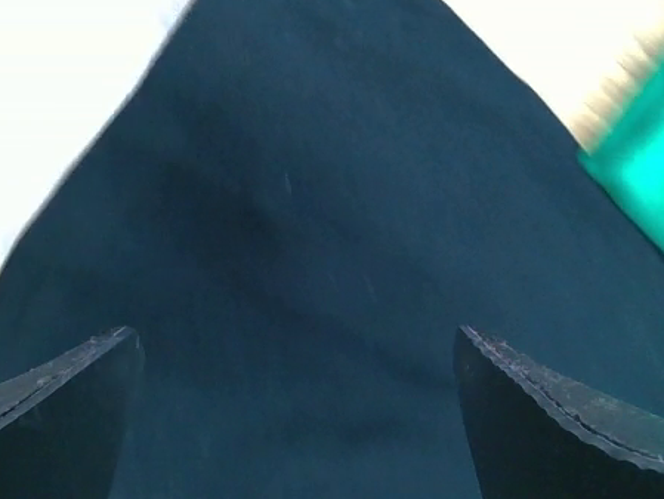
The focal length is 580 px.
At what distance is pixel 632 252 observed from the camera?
0.765ft

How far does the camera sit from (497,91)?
208 millimetres

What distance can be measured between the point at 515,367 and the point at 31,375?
92 millimetres

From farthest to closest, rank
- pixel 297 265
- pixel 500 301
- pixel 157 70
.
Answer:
pixel 500 301, pixel 297 265, pixel 157 70

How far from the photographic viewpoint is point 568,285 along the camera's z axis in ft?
0.750

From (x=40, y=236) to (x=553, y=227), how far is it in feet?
0.593

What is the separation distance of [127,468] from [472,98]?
0.578 feet

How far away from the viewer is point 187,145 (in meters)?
0.184

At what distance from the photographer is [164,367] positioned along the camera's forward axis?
0.193 meters

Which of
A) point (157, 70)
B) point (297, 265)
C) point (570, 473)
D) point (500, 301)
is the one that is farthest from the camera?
point (500, 301)

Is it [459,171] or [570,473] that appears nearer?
[570,473]

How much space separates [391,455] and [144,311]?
10.7 centimetres

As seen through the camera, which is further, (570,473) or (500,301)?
(500,301)

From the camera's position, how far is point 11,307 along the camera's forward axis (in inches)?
6.96

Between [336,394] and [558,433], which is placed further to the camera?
[336,394]

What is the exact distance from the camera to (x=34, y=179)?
6.88 inches

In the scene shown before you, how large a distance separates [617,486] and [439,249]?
0.472 ft

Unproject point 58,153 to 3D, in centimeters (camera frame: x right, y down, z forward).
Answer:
(-8.4, -2.9, 17.5)

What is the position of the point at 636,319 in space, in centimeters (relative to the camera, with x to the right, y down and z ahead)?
(12.6, 2.9, 23.9)

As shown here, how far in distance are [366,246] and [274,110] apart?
0.183 ft

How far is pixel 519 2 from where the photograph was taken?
20.6 cm

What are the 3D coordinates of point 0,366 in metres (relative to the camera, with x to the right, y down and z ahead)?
(-0.105, 0.037, 0.179)

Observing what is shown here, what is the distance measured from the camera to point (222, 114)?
18.5 cm
